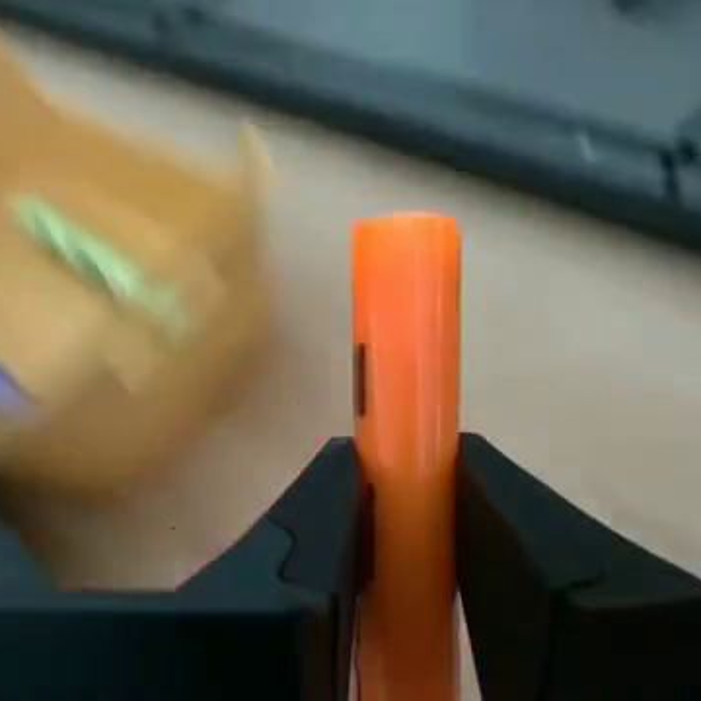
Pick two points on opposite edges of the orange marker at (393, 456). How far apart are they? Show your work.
True size: about 1.4 cm
Endpoints: (359, 456), (456, 456)
Size in pixels = 456 - 359 = 97 px
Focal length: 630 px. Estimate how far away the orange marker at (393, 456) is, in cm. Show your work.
Depth = focal length * true size / size in pixels = 630 * 1.4 / 97 = 9.1 cm
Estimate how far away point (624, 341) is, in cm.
25.1
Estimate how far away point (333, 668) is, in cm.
6.2
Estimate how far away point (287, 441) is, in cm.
24.4
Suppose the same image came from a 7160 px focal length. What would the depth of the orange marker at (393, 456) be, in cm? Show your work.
Depth = focal length * true size / size in pixels = 7160 * 1.4 / 97 = 103.3 cm
